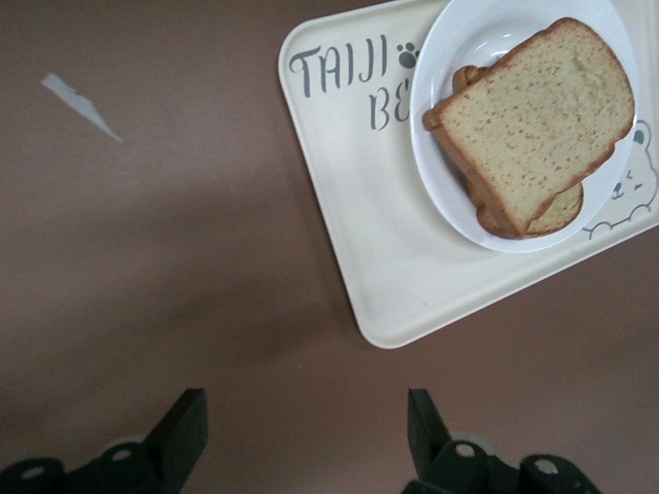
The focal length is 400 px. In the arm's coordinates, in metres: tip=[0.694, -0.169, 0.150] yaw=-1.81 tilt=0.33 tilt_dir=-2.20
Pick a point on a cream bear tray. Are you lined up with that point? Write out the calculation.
Cream bear tray: at (415, 277)
Spot straight below the gripper: (257, 292)
Error right in the picture ≈ 0.136 m
Error up in the picture ≈ -0.002 m
Picture right, in the arm's axes = (cos(yaw), sin(yaw)) = (cos(-1.81), sin(-1.81)) = (-0.237, -0.972)
Picture up, in the arm's axes = (-sin(yaw), cos(yaw)) = (0.972, -0.237)
Move = error right × picture right + error up × picture up = 0.136 × (-0.237, -0.972) + (-0.002) × (0.972, -0.237) = (-0.034, -0.132) m
Target = tip + move = (0.694, -0.169) + (-0.034, -0.132) = (0.660, -0.301) m
Distance to move = √((-0.034)² + (-0.132)²) = 0.136 m
Lined up (within 0.02 m)? 0.136 ≥ 0.02, so no
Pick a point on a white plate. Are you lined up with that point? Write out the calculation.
White plate: at (472, 31)
Spot straight below the gripper: (257, 292)
Error right in the picture ≈ 0.175 m
Error up in the picture ≈ 0.196 m
Picture right, in the arm's axes = (cos(yaw), sin(yaw)) = (cos(-1.81), sin(-1.81)) = (-0.237, -0.972)
Picture up, in the arm's axes = (-sin(yaw), cos(yaw)) = (0.972, -0.237)
Move = error right × picture right + error up × picture up = 0.175 × (-0.237, -0.972) + 0.196 × (0.972, -0.237) = (0.149, -0.217) m
Target = tip + move = (0.694, -0.169) + (0.149, -0.217) = (0.843, -0.386) m
Distance to move = √(0.149² + (-0.217)²) = 0.263 m
Lined up (within 0.02 m)? 0.263 ≥ 0.02, so no
